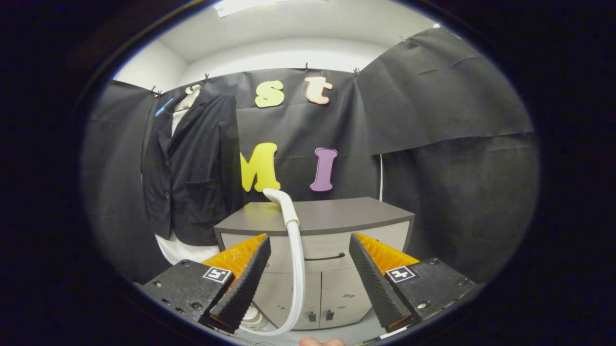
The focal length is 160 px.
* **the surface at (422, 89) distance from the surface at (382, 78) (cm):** 34.0
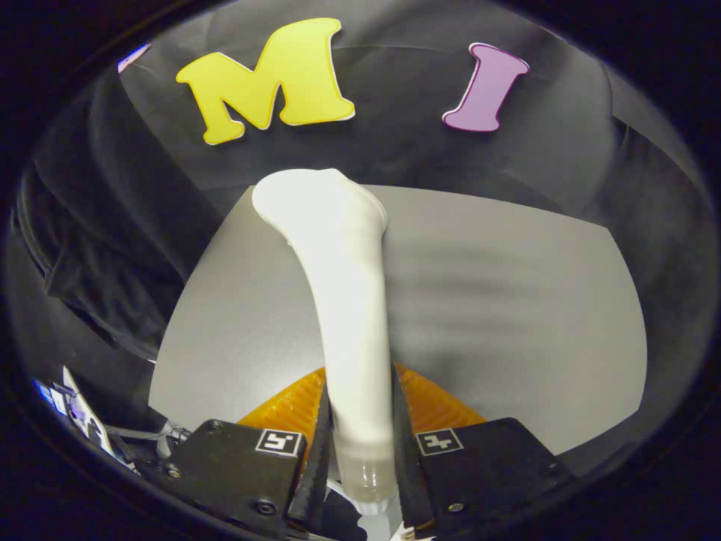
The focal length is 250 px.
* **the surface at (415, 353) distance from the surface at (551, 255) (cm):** 19.0
